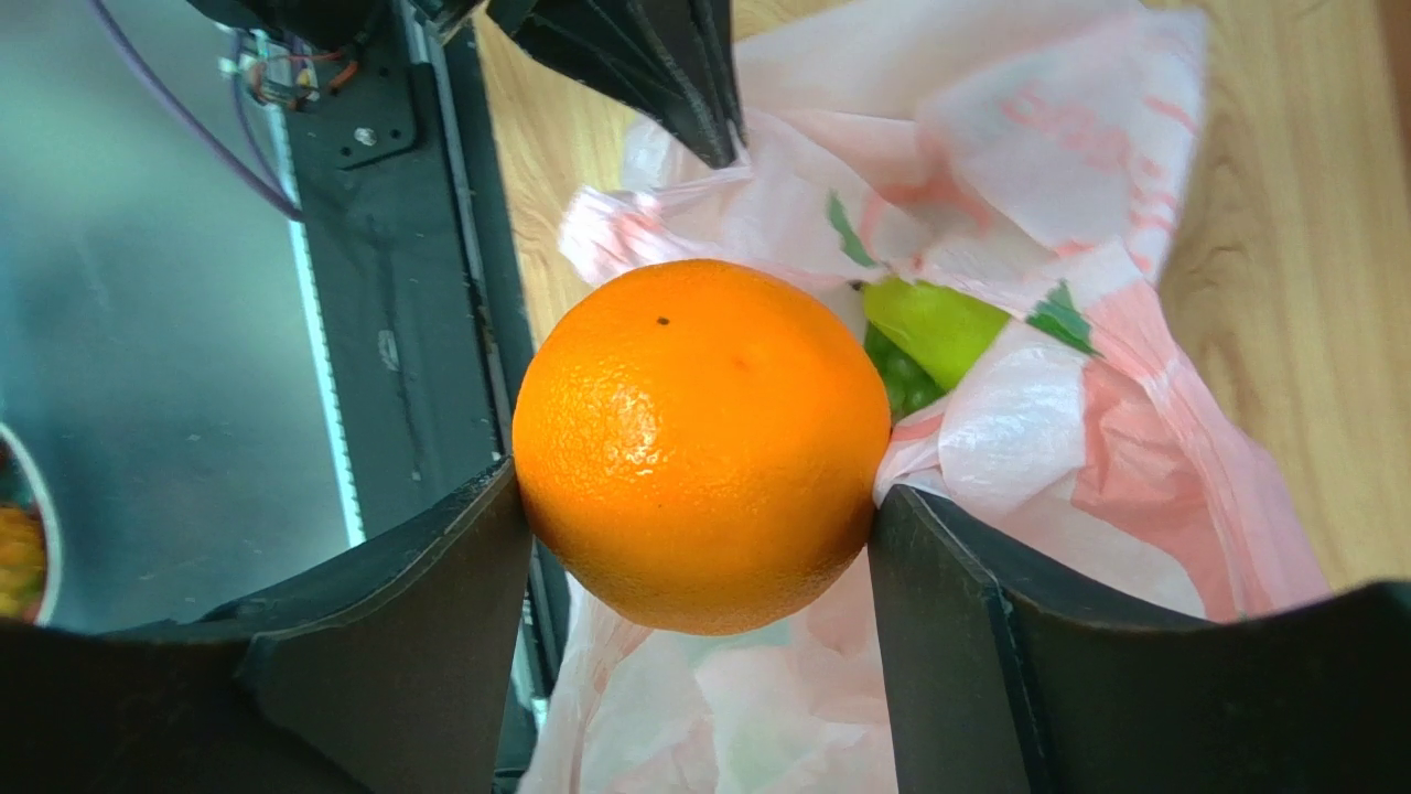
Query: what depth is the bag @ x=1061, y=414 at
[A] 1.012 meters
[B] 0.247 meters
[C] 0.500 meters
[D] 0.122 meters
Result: [D]
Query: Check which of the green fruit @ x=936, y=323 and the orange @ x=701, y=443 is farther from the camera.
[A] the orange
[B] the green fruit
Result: [B]
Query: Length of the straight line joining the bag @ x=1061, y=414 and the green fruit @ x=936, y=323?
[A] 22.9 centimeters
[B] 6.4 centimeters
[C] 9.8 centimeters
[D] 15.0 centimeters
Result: [D]
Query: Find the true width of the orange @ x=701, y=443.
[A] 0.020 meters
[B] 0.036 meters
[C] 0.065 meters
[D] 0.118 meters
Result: [C]
